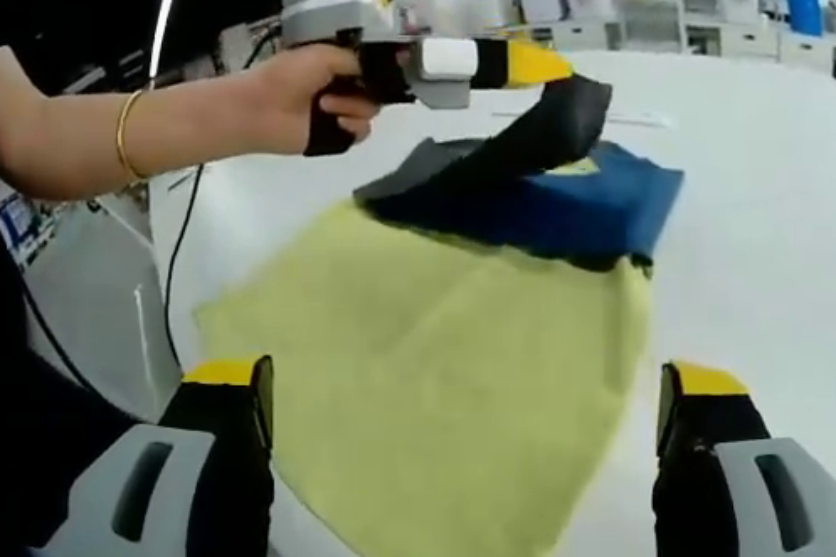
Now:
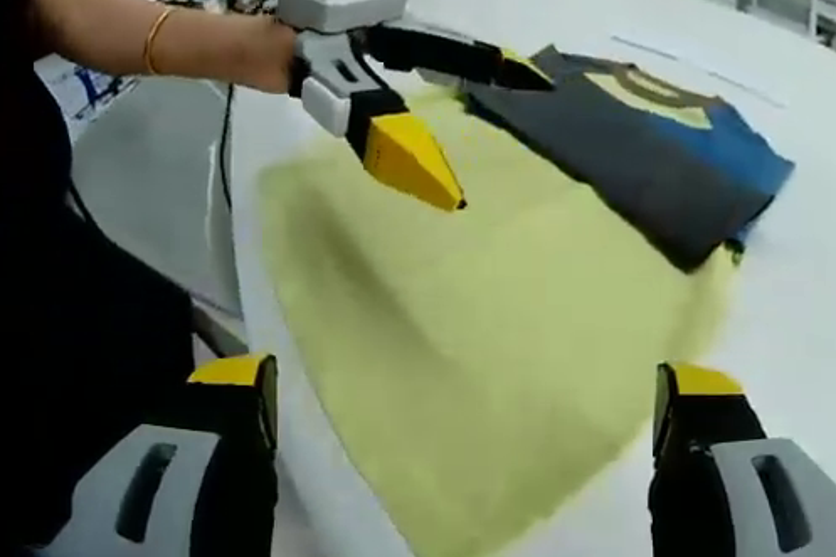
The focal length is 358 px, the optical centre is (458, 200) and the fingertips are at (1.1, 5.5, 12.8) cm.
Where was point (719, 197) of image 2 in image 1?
[620, 226]
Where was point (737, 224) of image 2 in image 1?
[642, 243]
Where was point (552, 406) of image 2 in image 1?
[518, 448]
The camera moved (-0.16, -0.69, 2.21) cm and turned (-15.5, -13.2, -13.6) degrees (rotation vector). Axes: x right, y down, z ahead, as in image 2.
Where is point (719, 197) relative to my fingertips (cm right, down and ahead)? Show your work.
Same point in image 1: (620, 226)
Lens distortion: too large to triangulate
Depth by eye: about 20.2 cm
Right of the camera: about 18.3 cm
Down from the camera: about -0.2 cm
Offset = (right, down, depth) - fingertips = (18.3, -0.2, 20.2) - (1.1, 5.5, 12.8) = (17.2, -5.7, 7.4) cm
Would the fingertips close on that exact spot? no
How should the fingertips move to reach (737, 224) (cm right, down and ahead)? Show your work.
Same point in image 1: (642, 243)
Lens distortion: too large to triangulate
Depth by eye: about 17.5 cm
Right of the camera: about 17.6 cm
Down from the camera: about 1.5 cm
Offset = (right, down, depth) - fingertips = (17.6, 1.5, 17.5) - (1.1, 5.5, 12.8) = (16.5, -4.0, 4.7) cm
Would the fingertips close on that exact spot? no
